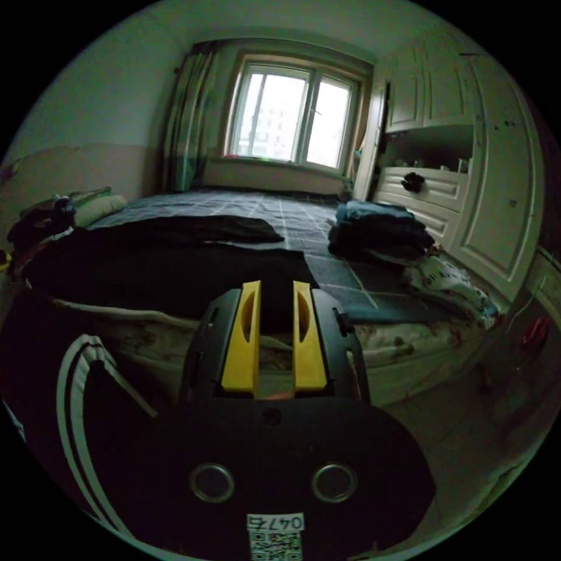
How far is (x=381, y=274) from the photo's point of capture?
2.090 feet

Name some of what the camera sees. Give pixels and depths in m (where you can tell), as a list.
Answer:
- black shorts (173, 266): 0.434 m
- white garment (448, 282)
- dark checked cover (283, 208)

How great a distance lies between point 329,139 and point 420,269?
2861 mm

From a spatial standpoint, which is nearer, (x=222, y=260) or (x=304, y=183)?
(x=222, y=260)

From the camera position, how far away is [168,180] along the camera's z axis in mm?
1935

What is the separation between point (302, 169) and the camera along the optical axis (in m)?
2.364

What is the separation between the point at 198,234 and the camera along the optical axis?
0.682 m

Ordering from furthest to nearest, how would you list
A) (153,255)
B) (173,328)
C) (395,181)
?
(395,181) > (153,255) > (173,328)

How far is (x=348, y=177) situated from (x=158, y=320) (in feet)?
10.078

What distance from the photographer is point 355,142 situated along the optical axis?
2.100 meters

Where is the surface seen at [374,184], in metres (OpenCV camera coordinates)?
(1.155, -1.210, 1.776)

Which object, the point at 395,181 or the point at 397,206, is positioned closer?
the point at 397,206

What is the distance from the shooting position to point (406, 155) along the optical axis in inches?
54.77

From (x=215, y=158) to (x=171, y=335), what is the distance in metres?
2.773

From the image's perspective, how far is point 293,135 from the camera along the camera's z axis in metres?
2.305

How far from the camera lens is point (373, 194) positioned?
1.844 m

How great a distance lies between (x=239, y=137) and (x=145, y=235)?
2.717 m

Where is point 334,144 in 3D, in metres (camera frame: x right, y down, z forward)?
(0.884, -2.278, 2.306)
